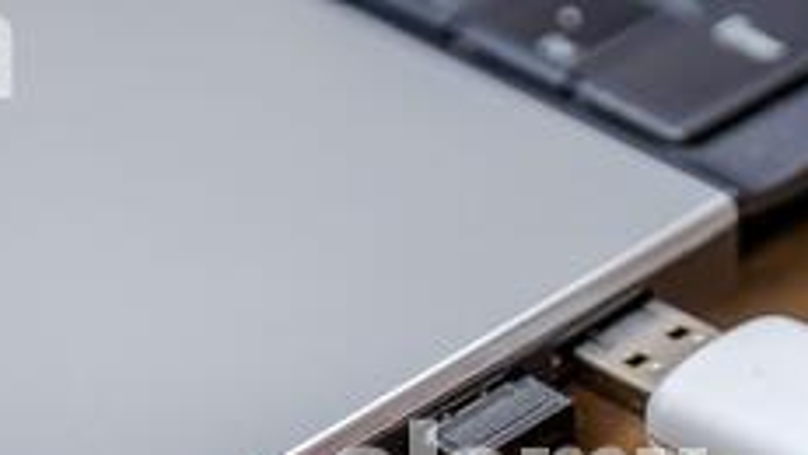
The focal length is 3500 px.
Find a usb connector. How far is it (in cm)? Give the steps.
Location: (641, 351)
Endpoints: (585, 376), (708, 323)
Size in pixels = √((708 - 585)² + (376 - 323)²) = 134 px
Real size ≈ 1.2 cm
Distance = focal length × real size / size in pixels = 3500 × 1.2 / 134 = 31.3 cm
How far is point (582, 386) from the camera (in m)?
0.327
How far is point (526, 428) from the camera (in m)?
0.316
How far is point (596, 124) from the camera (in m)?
0.342
